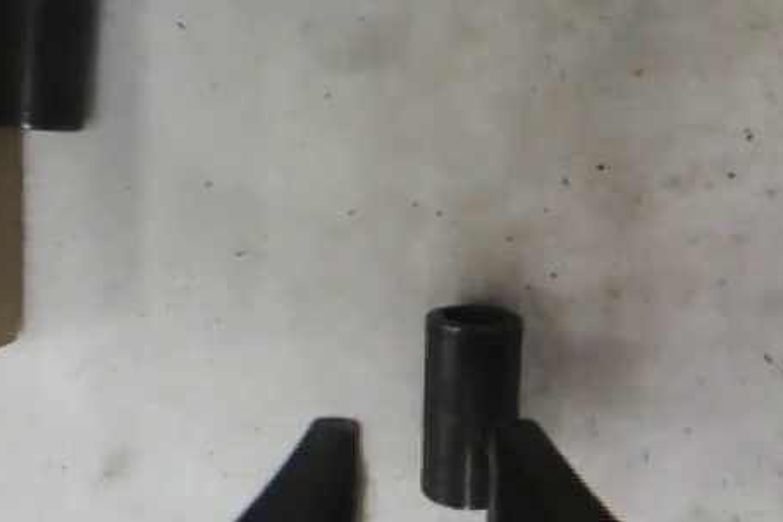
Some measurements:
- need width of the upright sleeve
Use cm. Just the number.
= 1.7
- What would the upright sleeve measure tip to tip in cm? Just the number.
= 3.7
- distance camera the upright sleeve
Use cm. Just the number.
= 15.3
